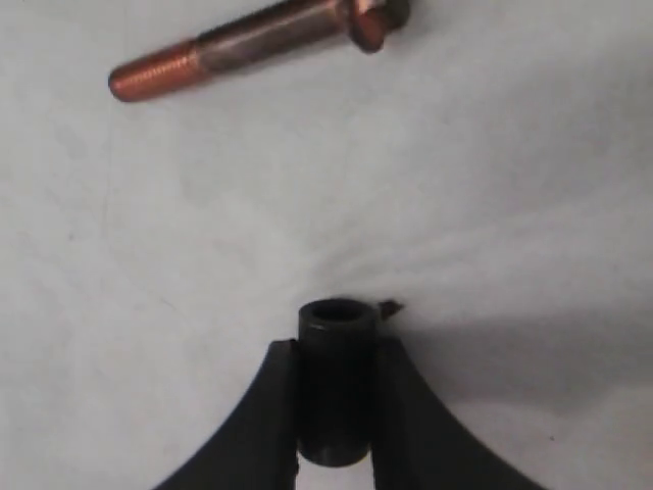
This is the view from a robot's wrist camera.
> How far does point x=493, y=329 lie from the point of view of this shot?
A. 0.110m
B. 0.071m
A
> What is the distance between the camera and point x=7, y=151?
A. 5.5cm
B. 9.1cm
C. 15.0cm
C
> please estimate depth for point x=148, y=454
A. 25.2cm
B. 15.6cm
B
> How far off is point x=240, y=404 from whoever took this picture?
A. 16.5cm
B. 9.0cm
B
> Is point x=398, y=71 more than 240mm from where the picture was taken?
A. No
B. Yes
A
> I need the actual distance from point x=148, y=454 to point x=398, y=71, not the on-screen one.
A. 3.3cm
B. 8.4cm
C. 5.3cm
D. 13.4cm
D
